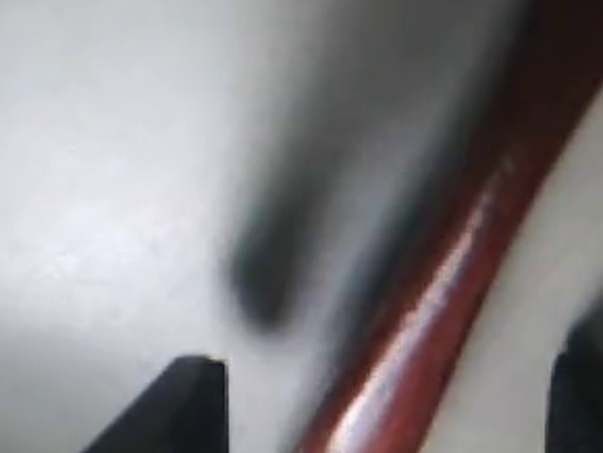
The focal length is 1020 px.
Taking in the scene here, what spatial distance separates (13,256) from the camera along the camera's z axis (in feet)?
0.412

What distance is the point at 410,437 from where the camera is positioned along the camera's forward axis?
119 millimetres

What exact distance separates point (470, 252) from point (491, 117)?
15 mm

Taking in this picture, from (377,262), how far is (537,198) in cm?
2.0

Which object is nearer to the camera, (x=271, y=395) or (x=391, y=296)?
(x=391, y=296)

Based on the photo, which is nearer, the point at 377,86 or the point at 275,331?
the point at 377,86

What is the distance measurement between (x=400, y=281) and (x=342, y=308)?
0.035 feet

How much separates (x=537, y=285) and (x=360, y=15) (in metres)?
0.038

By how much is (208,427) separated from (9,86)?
1.59 inches

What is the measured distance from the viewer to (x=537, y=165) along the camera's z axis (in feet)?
0.330

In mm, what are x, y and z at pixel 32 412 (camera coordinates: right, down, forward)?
(-36, 25, 146)

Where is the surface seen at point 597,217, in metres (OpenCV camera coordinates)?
(0.031, -0.001, 0.104)

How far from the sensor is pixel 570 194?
0.103 meters

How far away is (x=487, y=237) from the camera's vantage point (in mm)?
105

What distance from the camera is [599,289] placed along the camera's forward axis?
4.37 inches

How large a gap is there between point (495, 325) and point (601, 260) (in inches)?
0.62

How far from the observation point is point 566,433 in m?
0.107

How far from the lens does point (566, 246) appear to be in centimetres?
10.8

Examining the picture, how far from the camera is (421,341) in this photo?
0.362 feet

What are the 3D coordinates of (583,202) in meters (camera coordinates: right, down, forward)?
(0.029, -0.002, 0.103)

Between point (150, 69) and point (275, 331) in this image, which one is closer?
point (150, 69)
